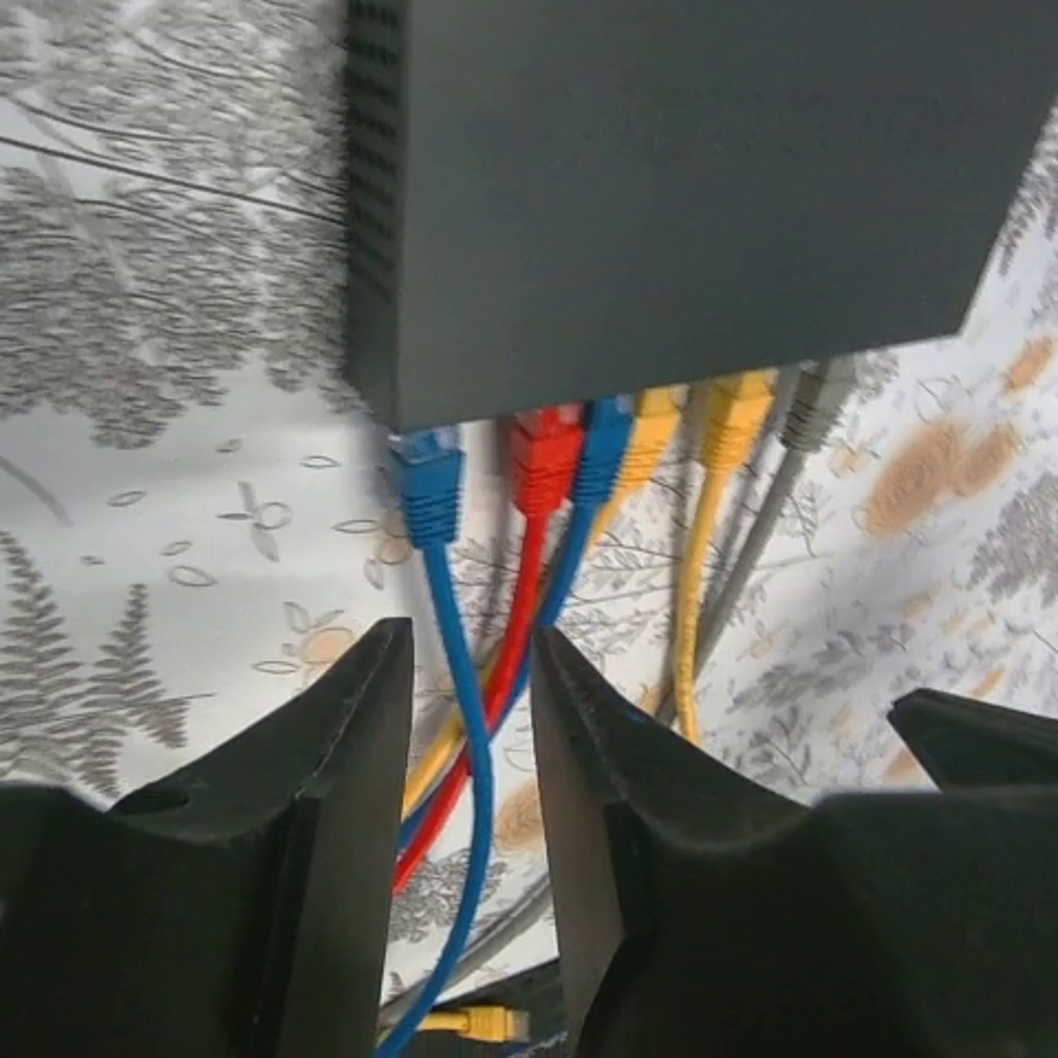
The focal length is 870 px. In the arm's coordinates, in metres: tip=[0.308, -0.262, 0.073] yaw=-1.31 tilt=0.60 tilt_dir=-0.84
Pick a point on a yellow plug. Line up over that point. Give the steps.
Yellow plug: at (477, 1023)
Spot straight below the gripper: (342, 498)
Gap right in the image ≈ 0.036 m
Gap up in the image ≈ -0.277 m
Image right, in the arm's axes = (cos(yaw), sin(yaw)) = (cos(-1.31), sin(-1.31)) = (0.258, -0.966)
Image up, in the arm's axes = (-sin(yaw), cos(yaw)) = (0.966, 0.258)
Move = gap right × image right + gap up × image up = 0.036 × (0.258, -0.966) + (-0.277) × (0.966, 0.258) = (-0.258, -0.106) m
Target = tip + move = (0.308, -0.262) + (-0.258, -0.106) = (0.050, -0.368) m
Distance to move = √((-0.258)² + (-0.106)²) = 0.279 m
Lined up to begin with (within 0.02 m)? 0.279 ≥ 0.02, so no
